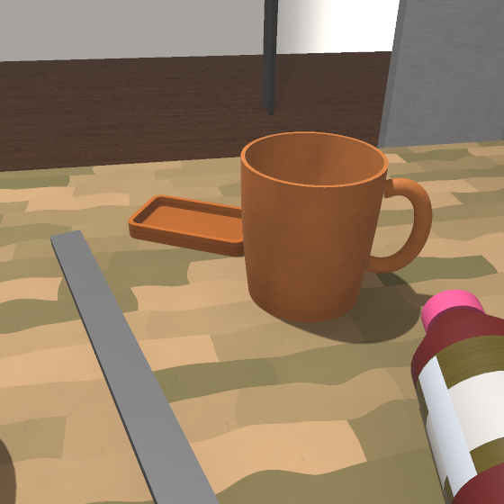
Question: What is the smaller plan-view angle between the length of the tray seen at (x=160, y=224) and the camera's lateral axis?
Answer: 18°

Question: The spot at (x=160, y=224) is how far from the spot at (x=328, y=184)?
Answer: 5.3 in

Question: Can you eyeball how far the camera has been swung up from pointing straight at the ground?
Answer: 58°

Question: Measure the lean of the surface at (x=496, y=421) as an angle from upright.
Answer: 61°

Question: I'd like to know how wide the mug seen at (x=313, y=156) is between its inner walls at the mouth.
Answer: 3.0 in

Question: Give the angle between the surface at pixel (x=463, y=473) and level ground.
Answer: 67°

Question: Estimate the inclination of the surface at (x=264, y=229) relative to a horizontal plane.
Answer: 88°

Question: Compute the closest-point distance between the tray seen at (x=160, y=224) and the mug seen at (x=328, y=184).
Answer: 0.7 in

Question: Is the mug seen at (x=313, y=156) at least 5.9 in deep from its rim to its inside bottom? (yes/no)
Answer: No

